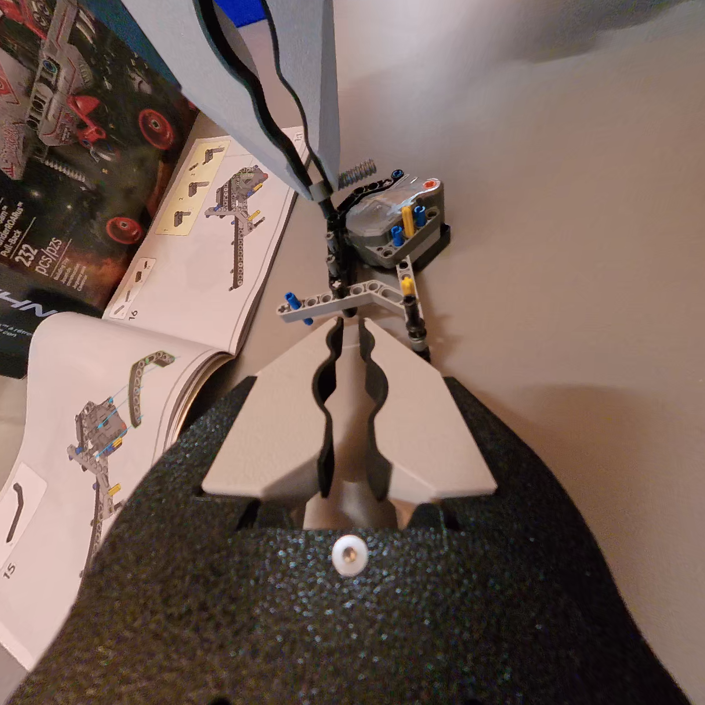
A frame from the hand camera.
Estimate the distance from the camera to the point at (x=528, y=369).
=> 14.1 cm.
Guess how far the point at (x=196, y=143) is from the lens.
=> 27.5 cm.
The point at (x=644, y=631) to the point at (x=691, y=181), how far?
=> 20.1 cm.
What's the depth to the point at (x=392, y=372)?
=> 9.9 cm.
Does the point at (x=691, y=181) sit beyond the 6 cm mark from the camera?
=> Yes.
How far is the point at (x=268, y=378) from me, looking through this camera?
=> 9.6 cm.
How far is it from the point at (x=528, y=369) over to the point at (x=196, y=143)?
=> 33.4 cm.
How far away does the point at (x=154, y=42) sit from the point where this was shot?
=> 10.2 cm.
